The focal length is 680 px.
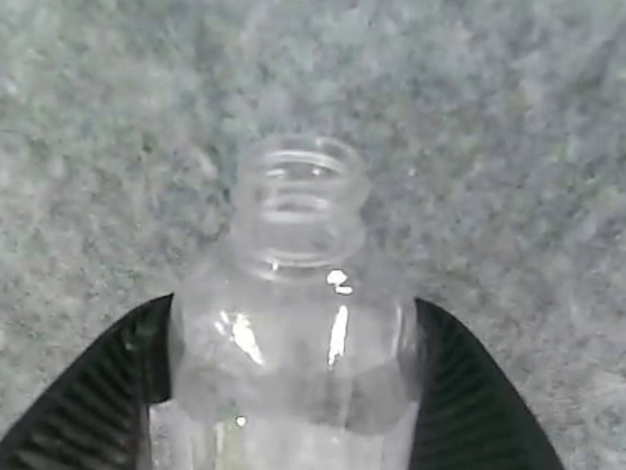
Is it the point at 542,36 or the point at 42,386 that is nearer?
the point at 542,36

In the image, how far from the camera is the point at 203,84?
0.393 ft

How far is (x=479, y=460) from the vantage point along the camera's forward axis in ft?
0.302

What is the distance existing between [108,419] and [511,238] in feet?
0.258

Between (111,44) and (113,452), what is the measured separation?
2.69 inches

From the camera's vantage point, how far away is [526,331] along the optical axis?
0.140m

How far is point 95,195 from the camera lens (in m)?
0.133

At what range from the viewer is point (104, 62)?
0.391 ft

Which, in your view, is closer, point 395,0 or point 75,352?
point 395,0

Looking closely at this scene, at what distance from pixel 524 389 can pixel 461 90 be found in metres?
0.069

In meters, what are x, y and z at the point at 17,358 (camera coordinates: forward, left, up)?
(0.156, 0.068, -0.028)

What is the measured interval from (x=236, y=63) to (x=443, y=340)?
0.061 metres

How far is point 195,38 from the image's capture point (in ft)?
0.380

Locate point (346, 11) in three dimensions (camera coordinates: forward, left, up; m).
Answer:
(0.111, -0.005, 0.037)

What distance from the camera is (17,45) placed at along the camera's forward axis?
0.392ft

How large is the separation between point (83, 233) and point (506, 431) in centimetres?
8.9

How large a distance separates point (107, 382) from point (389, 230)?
0.057m

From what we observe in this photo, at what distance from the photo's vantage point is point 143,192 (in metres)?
0.131

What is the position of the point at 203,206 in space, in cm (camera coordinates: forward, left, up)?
(13.1, 2.1, 0.6)

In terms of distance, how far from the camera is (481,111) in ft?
0.387
